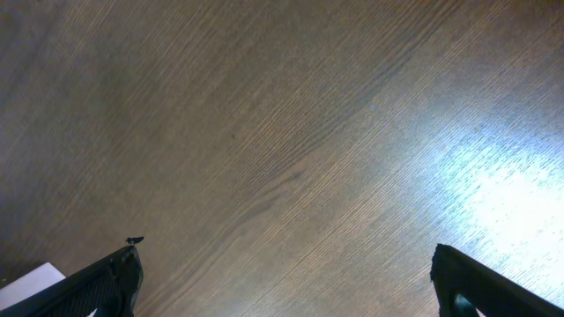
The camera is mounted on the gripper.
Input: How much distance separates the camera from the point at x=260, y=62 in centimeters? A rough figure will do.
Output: Approximately 31 cm.
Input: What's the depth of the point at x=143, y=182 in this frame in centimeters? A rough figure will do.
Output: Approximately 34 cm.
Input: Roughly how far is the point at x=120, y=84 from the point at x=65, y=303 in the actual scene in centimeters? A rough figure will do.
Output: Approximately 31 cm.
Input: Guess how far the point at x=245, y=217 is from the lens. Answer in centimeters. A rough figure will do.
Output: Approximately 34 cm.
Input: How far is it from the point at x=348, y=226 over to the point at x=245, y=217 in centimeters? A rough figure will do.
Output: Approximately 12 cm.
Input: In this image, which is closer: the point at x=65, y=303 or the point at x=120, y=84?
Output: The point at x=65, y=303.
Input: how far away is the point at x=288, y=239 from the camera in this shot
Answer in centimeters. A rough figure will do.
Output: Approximately 34 cm.
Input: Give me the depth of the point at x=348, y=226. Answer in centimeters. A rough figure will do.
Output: Approximately 33 cm.
